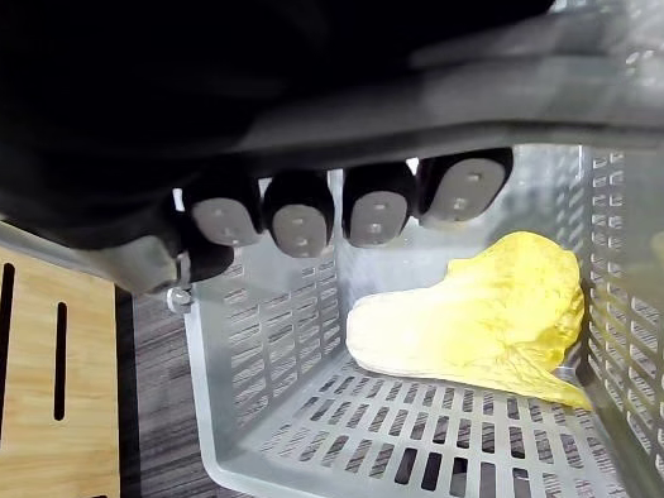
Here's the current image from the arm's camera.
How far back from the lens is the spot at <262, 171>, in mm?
79 millimeters.

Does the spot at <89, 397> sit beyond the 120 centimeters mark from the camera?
No.

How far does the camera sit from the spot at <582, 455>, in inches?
8.5 inches.

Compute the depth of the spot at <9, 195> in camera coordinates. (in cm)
5.7 centimeters.

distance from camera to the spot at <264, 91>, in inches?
2.3 inches.

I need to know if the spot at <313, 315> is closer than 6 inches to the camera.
No.

